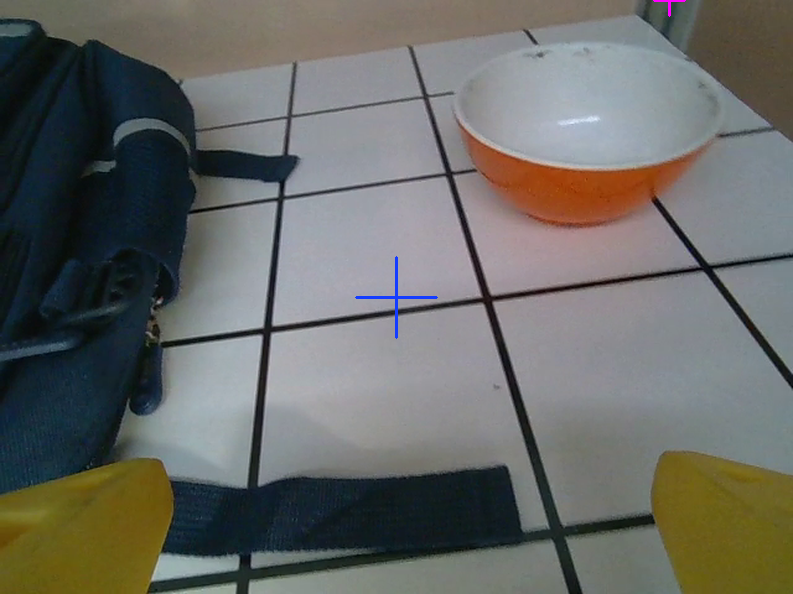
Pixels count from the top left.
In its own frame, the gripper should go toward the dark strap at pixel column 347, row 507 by 1.9 centimeters to the left and 6.3 centimeters down.
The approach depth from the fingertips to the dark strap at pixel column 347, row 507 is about 4.8 centimeters.
